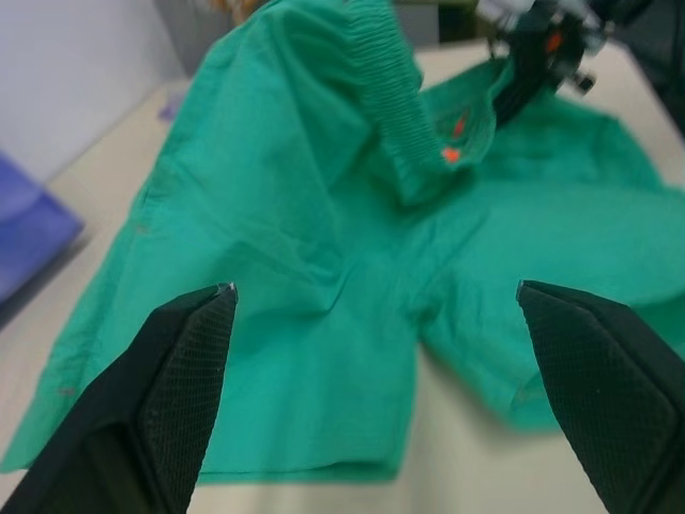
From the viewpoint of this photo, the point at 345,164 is 0.287 m away.
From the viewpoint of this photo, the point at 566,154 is 0.357 m away.
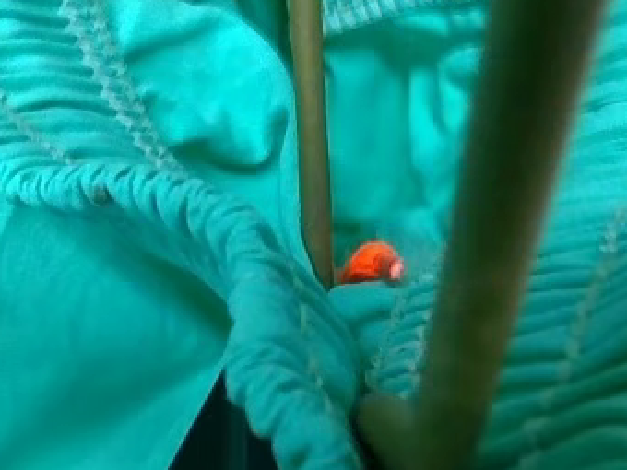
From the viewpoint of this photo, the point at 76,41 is 0.095 m away.
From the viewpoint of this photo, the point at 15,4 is 0.092 m away.
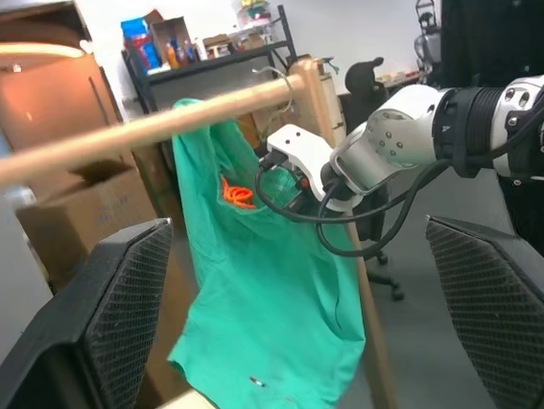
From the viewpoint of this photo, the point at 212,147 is 0.460 m away.
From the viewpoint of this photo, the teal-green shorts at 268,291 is 0.498 m away.
